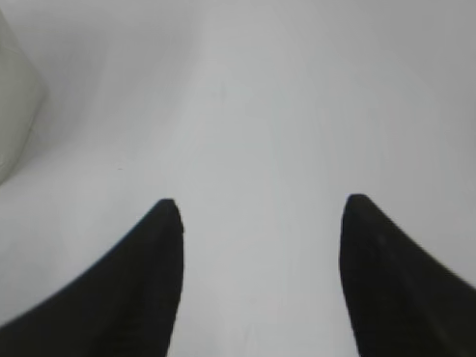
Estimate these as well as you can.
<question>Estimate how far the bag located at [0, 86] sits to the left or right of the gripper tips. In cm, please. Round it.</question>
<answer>20 left</answer>
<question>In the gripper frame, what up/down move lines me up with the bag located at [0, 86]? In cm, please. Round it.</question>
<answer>4 down</answer>
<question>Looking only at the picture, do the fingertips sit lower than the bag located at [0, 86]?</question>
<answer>yes</answer>
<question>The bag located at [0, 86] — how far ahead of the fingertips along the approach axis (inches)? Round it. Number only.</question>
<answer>10</answer>
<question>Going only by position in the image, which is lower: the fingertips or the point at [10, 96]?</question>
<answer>the fingertips</answer>
